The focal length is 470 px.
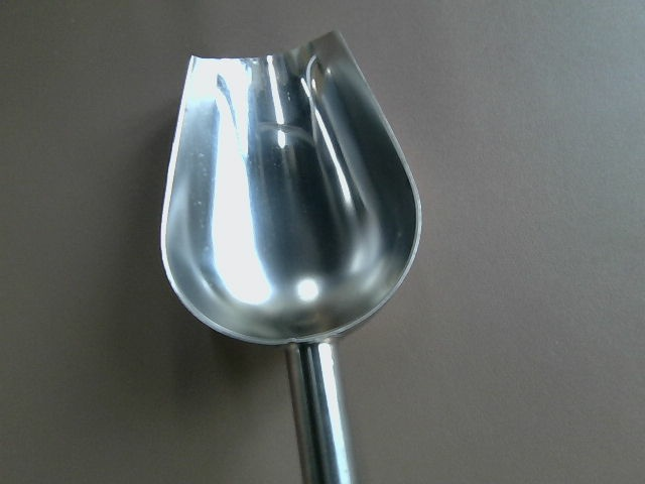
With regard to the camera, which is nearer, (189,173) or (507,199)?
(189,173)

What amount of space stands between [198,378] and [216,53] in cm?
15.6

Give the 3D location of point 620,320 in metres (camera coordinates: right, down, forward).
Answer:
(0.125, 0.034, 0.196)

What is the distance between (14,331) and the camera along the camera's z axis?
0.698ft

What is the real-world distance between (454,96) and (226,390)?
0.556 ft

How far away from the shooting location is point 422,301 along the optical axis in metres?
0.20

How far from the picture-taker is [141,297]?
0.695 feet

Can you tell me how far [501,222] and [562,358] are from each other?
0.06 m

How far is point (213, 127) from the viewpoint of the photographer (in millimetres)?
200

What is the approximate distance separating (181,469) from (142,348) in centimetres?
5.4

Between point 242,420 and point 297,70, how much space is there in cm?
15.7

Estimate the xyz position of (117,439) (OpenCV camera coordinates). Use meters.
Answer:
(-0.089, 0.086, 0.201)

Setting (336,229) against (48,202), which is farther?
(48,202)

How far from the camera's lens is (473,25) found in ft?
0.74

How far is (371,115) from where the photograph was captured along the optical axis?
0.617ft

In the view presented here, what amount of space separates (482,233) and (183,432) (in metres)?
0.16

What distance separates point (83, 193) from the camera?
22.3 centimetres

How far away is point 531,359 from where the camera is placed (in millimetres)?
195

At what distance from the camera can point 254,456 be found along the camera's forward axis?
0.20 m

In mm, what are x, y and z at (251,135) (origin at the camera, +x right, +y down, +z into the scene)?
(-32, -46, 205)

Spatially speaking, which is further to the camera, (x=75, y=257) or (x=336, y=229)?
(x=75, y=257)
